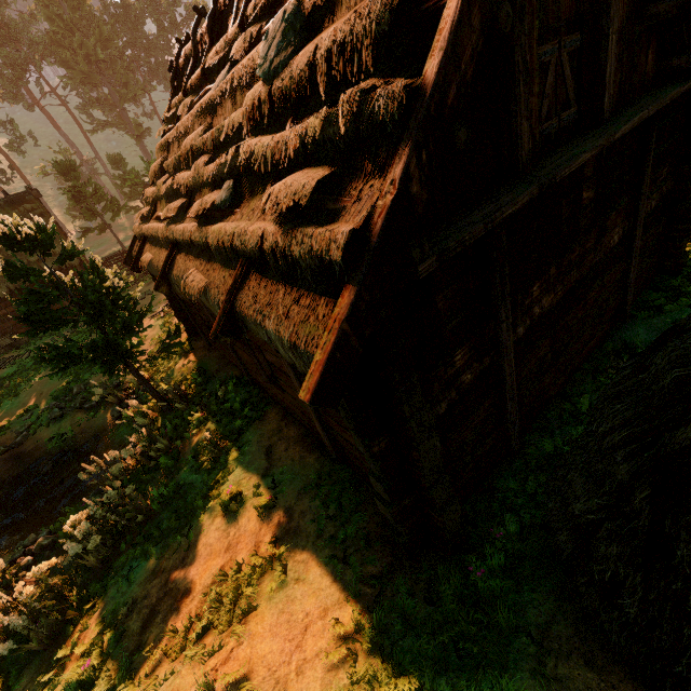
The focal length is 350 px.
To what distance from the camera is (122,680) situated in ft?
14.4

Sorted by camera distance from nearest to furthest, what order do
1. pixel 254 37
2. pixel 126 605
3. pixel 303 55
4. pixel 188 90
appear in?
pixel 303 55 < pixel 254 37 < pixel 126 605 < pixel 188 90

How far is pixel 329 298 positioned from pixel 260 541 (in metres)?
4.54

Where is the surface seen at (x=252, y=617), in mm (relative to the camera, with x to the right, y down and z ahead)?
(-1200, 3488, 4438)

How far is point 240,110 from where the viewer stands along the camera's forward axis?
5.29 metres

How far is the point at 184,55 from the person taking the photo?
944cm

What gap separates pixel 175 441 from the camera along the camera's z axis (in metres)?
9.60

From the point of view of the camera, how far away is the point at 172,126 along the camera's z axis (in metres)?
10.1

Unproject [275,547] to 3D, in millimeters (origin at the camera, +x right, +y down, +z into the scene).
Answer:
(-1055, 3067, 5234)

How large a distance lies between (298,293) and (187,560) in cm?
542

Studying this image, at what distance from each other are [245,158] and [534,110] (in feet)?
11.5

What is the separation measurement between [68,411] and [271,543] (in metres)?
12.7

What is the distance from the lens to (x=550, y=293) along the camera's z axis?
186 inches

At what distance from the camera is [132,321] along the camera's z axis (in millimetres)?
8719

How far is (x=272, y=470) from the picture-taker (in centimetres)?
659

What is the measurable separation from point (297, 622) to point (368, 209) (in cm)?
473

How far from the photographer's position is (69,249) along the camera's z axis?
863 cm

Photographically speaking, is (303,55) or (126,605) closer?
(303,55)

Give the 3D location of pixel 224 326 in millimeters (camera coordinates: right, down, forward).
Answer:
(-1425, -222, 4055)

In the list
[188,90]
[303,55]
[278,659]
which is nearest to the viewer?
[303,55]

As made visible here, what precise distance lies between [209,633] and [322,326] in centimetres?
448

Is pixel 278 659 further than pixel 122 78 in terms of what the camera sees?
No

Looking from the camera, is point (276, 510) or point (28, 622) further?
point (28, 622)
